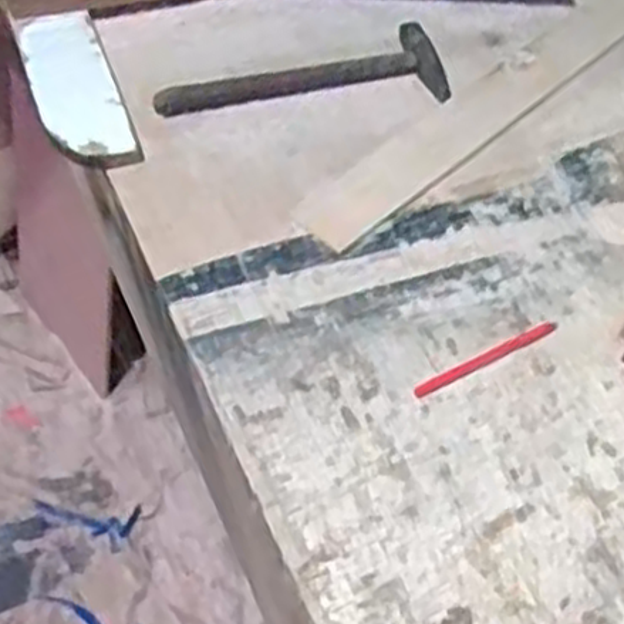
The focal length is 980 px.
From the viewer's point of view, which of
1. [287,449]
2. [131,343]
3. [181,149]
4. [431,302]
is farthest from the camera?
[131,343]

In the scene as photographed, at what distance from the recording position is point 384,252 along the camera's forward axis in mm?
833

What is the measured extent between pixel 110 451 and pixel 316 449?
89.9 cm

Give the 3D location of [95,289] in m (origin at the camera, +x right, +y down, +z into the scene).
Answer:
(-0.395, -0.041, 1.829)

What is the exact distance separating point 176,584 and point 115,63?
823mm

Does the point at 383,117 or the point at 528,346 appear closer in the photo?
the point at 528,346

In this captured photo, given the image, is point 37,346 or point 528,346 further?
point 37,346

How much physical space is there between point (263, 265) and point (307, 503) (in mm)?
216

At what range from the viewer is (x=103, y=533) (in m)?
1.49

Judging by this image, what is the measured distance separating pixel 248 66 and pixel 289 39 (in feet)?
0.26

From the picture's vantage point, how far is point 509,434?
2.404 feet

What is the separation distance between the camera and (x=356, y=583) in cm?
66.6

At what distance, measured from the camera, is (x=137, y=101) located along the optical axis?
0.91 m

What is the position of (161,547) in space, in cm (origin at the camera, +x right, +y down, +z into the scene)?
(-22.4, 35.2, 147.5)

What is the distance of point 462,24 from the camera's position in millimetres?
1013

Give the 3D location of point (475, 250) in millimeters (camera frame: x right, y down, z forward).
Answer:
(140, -52, 837)

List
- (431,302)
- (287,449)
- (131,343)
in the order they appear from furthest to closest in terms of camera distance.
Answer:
(131,343) > (431,302) > (287,449)

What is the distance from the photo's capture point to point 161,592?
4.766ft

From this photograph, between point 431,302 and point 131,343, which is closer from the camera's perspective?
point 431,302

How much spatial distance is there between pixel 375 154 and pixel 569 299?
0.22 metres

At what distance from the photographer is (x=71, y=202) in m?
1.76

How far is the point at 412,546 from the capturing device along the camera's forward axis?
682mm

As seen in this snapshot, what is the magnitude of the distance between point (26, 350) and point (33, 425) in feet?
0.45
